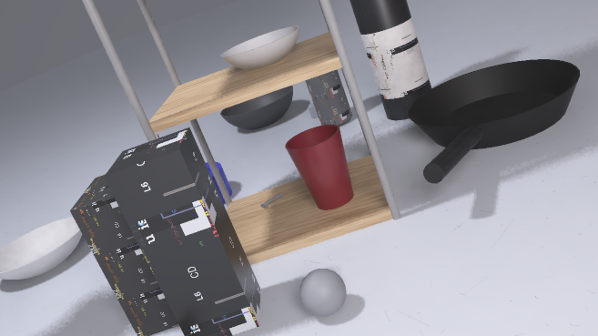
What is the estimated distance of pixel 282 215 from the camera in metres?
0.777

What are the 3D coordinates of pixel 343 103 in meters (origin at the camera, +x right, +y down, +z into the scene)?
(0.081, -0.118, 1.057)

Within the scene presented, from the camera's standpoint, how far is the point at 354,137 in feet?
3.236

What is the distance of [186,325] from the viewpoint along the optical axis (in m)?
0.581

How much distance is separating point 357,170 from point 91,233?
37.5 centimetres

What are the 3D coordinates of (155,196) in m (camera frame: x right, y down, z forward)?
(-0.130, 0.025, 0.532)

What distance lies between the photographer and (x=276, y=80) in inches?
24.68

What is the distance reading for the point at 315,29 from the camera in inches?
89.11

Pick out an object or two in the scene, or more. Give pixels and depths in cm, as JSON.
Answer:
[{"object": "box", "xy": [187, 237], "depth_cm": 54.8}, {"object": "bowl", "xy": [262, 114], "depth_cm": 119.0}, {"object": "ball", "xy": [322, 292], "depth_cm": 53.8}, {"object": "pan", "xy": [491, 104], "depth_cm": 89.6}]

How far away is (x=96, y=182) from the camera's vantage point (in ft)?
2.128

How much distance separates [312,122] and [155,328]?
0.603 m

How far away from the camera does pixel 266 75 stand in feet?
2.191

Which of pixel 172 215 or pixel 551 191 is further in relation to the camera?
pixel 551 191

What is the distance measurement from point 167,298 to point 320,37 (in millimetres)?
394

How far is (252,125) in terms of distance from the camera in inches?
47.78

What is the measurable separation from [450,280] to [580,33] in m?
0.746
